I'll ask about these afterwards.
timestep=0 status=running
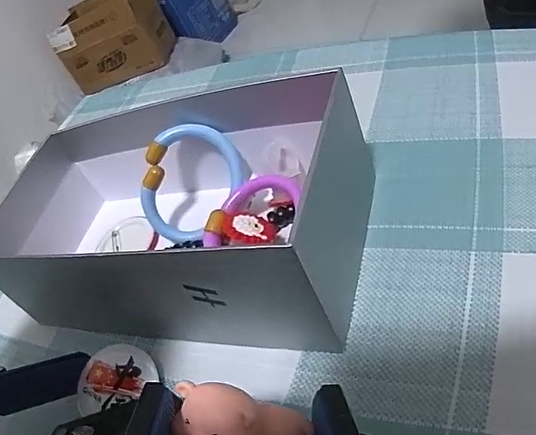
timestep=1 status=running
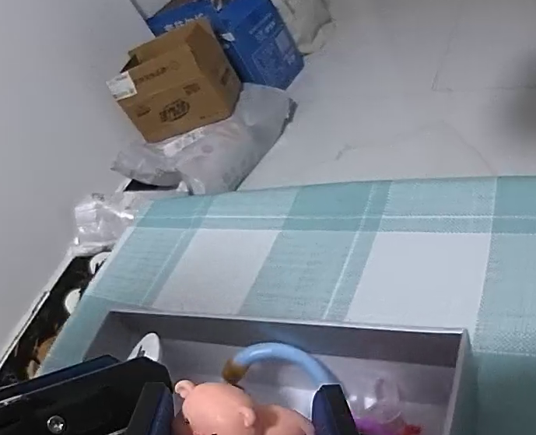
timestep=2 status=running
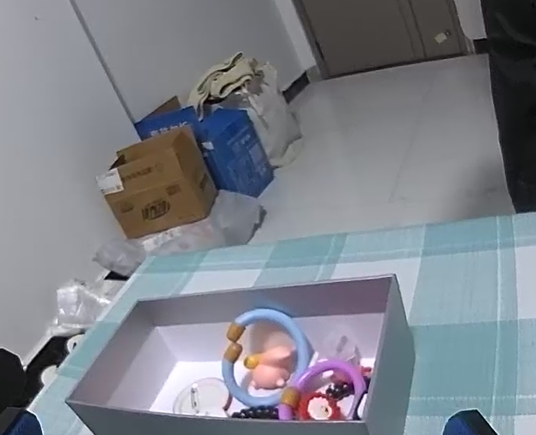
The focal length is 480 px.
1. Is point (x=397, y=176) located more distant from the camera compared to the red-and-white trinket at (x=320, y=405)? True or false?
True.
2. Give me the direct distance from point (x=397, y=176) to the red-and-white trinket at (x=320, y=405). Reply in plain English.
1252mm or so.
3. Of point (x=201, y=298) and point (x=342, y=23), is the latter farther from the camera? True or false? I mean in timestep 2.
True.
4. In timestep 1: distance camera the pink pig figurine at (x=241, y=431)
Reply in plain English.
The depth is 102mm.
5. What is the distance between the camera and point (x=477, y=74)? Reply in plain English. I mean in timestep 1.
Looks like 1106mm.
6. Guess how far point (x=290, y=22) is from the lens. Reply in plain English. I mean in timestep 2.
About 2531mm from the camera.
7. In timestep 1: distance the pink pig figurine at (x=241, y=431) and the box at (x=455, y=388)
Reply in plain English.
Somewhere around 71mm.
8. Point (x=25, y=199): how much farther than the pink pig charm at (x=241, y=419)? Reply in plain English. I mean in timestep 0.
About 146mm.
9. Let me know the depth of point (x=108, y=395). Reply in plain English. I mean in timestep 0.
Somewhere near 193mm.
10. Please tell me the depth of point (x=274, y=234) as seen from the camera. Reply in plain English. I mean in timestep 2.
1362mm or so.
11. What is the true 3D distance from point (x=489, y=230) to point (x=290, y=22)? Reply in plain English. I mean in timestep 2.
They're about 2445mm apart.
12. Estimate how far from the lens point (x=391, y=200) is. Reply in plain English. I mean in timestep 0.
Maybe 219mm.
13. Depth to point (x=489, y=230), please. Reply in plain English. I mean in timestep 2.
That's 348mm.
